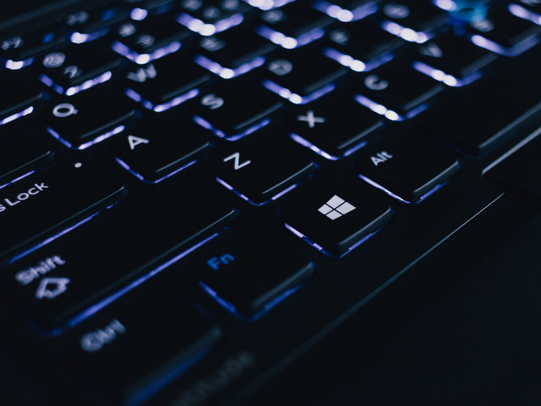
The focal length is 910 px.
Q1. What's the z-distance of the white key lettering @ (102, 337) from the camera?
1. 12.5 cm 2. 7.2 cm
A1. 1

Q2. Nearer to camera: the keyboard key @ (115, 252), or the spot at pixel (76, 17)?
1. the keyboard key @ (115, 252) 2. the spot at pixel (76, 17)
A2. 1

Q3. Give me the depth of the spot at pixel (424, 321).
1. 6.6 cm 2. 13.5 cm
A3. 2

